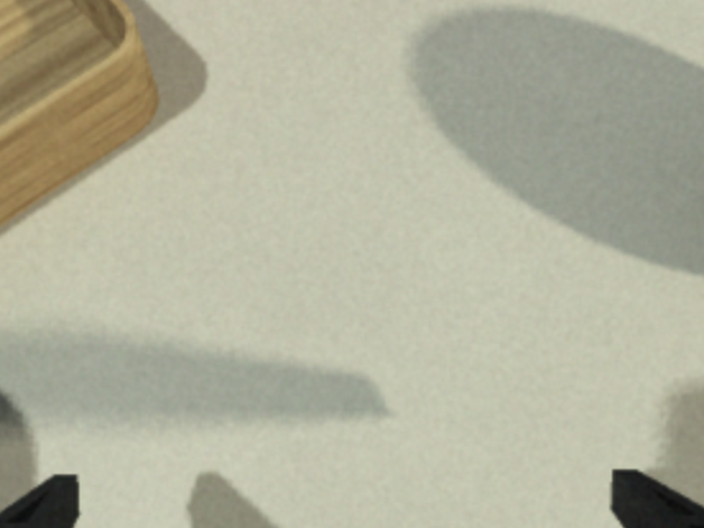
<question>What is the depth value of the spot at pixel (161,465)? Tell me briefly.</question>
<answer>From the lens, the spot at pixel (161,465) is about 19.4 cm away.</answer>
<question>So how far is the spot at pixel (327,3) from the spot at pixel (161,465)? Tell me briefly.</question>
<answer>Straight-line distance, the spot at pixel (327,3) to the spot at pixel (161,465): 14.5 cm.</answer>
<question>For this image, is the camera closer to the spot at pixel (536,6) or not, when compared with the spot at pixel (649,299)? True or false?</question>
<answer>False</answer>
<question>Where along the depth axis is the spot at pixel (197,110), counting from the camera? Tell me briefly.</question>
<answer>From the lens, the spot at pixel (197,110) is about 23.7 cm away.</answer>
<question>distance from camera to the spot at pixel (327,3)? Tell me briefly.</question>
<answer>The spot at pixel (327,3) has a depth from the camera of 25.4 cm.</answer>
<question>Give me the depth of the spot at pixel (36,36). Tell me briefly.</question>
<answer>In this image, the depth of the spot at pixel (36,36) is roughly 24.4 cm.</answer>
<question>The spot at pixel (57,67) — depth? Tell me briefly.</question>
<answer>The distance between the lens and the spot at pixel (57,67) is 23.9 cm.</answer>
